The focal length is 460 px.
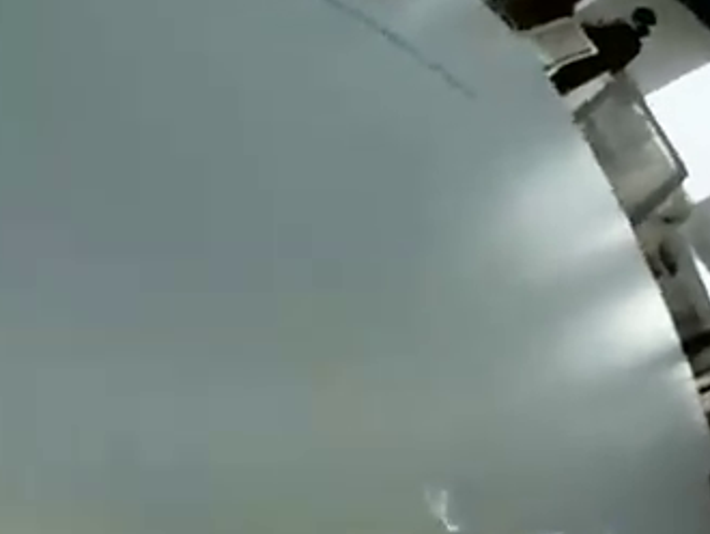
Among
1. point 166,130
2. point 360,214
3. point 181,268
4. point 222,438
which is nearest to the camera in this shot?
point 222,438

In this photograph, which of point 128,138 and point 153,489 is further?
point 128,138

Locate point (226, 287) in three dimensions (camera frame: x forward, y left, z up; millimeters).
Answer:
(150, 44, -6)

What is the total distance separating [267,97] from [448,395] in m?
0.17

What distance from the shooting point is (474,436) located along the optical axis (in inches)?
7.29

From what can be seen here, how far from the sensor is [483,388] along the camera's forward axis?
0.21m

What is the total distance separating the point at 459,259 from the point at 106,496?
0.688ft

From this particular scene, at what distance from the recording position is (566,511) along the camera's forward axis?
0.20 m

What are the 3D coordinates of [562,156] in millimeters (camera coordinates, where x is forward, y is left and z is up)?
(570, -275, 161)

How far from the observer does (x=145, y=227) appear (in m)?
0.14

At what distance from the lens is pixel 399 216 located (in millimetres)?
235

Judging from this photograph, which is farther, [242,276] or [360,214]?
[360,214]

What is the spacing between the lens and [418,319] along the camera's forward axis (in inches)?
7.99

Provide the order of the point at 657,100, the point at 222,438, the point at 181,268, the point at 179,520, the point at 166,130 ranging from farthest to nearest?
the point at 657,100, the point at 166,130, the point at 181,268, the point at 222,438, the point at 179,520

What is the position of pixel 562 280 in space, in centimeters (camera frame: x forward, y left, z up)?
(34.0, -16.6, -0.9)

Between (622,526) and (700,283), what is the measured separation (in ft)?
6.23

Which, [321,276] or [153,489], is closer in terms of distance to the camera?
[153,489]

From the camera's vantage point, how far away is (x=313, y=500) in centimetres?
12.7

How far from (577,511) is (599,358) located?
0.15 m

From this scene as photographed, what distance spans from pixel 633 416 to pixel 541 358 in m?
0.14

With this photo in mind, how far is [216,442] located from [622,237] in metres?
0.65

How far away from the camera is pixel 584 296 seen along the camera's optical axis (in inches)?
14.16

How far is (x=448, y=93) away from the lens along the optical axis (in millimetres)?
383
